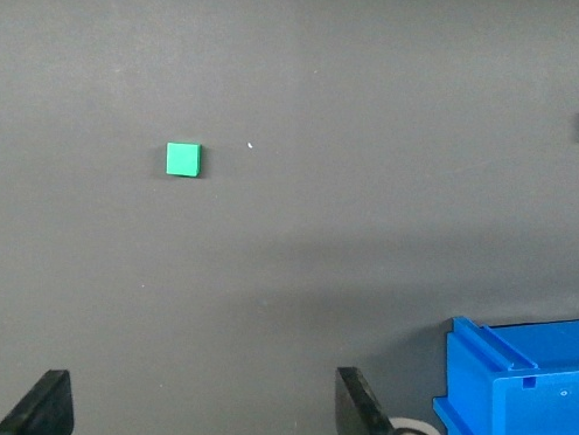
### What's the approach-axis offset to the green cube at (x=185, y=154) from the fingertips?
about 14.9 inches

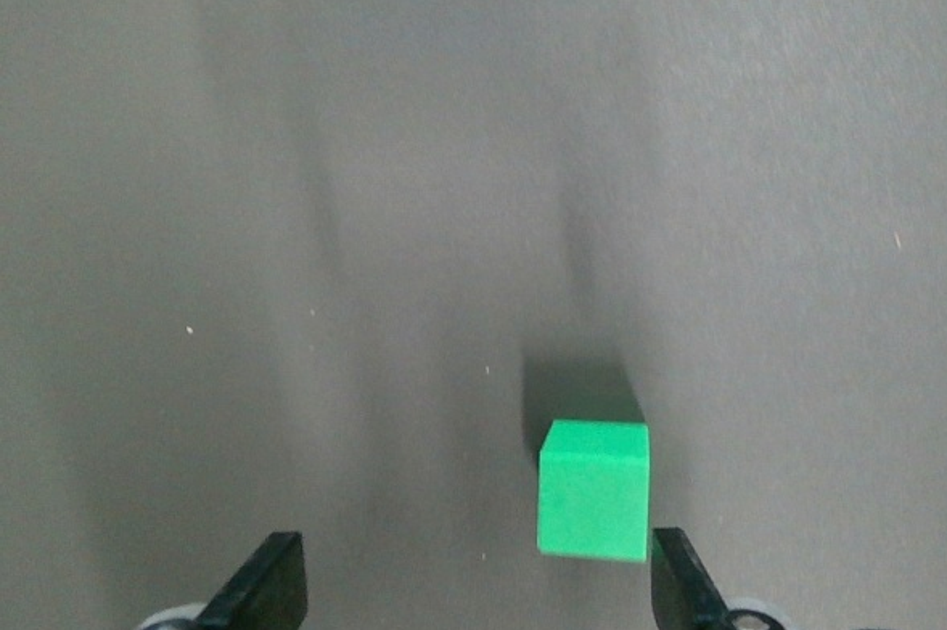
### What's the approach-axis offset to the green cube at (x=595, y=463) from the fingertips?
about 1.4 inches

